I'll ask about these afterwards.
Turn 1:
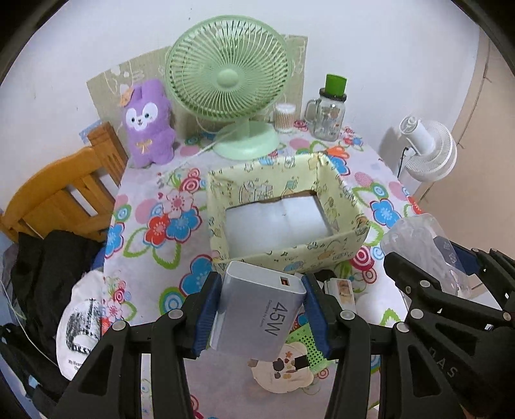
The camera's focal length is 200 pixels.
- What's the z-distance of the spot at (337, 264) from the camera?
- In this image, the depth of the spot at (337, 264) is roughly 30.2 cm.
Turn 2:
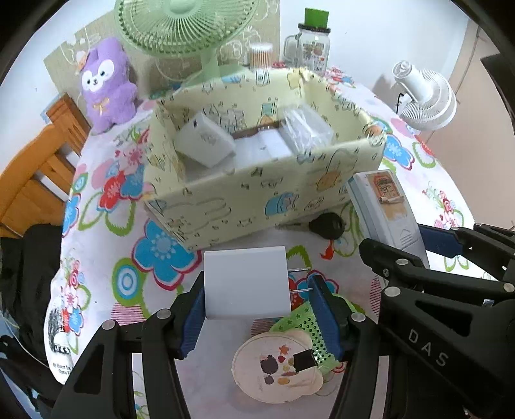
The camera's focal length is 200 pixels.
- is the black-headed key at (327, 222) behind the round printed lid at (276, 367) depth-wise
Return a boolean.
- true
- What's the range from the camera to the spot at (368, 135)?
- From where the picture was taken, the spot at (368, 135) is about 14.5 cm away.
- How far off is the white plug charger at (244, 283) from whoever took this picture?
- The camera is separated from the white plug charger at (244, 283) by 9.8 cm.
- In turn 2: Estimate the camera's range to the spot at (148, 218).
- The scene depth at the spot at (148, 218) is 21.6 cm.
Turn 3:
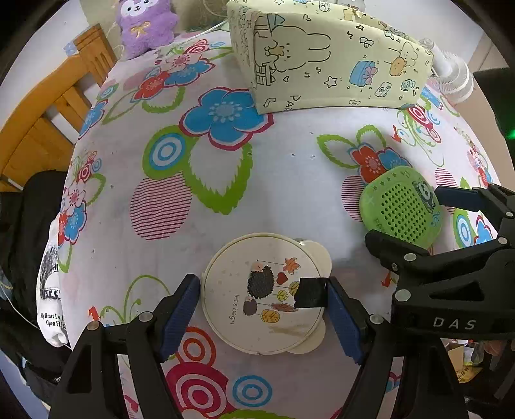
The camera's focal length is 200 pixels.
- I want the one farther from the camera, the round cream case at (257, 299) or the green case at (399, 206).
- Out of the round cream case at (257, 299) and the green case at (399, 206), the one further from the camera is the green case.
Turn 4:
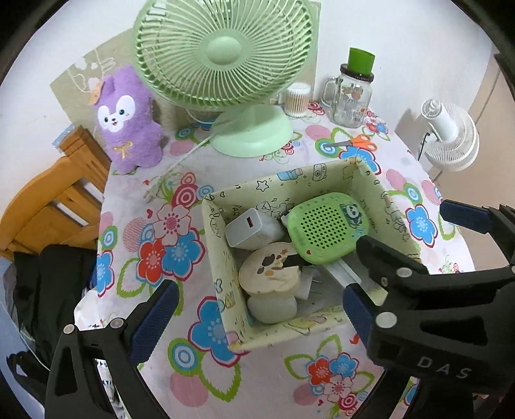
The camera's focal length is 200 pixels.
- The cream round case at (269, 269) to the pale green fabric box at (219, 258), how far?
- The segment joining the cream round case at (269, 269) and the pale green fabric box at (219, 258) has a length of 6.0 cm.
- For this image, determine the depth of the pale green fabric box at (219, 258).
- In camera coordinates, the pale green fabric box at (219, 258) has a depth of 17.2 cm.
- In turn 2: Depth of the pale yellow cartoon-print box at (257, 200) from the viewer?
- Looking through the camera, the pale yellow cartoon-print box at (257, 200) is about 14.3 cm away.
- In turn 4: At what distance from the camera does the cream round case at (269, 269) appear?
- Looking through the camera, the cream round case at (269, 269) is about 20.6 cm away.
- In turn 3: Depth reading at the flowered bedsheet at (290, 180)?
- Along the camera's viewing axis, the flowered bedsheet at (290, 180) is 14.1 cm out.
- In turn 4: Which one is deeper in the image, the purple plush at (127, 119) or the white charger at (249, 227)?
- Of the white charger at (249, 227) and the purple plush at (127, 119), the camera is farther from the purple plush.
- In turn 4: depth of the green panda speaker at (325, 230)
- The estimated depth of the green panda speaker at (325, 230) from the camera is 20.1 cm.
